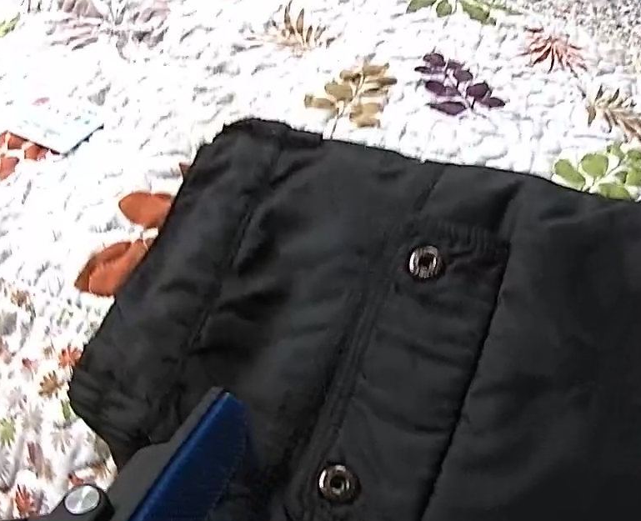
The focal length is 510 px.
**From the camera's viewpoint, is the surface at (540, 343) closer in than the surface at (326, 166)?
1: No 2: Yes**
2

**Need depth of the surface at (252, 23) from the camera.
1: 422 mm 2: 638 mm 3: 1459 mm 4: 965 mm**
1

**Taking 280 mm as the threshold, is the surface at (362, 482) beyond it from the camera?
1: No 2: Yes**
1

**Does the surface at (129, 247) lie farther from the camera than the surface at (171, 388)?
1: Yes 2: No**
1

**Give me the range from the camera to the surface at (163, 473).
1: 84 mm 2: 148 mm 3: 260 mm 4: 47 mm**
1

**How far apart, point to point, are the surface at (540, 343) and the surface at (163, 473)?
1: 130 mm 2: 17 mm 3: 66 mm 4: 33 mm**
1

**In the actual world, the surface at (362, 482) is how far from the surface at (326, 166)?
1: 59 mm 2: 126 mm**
2

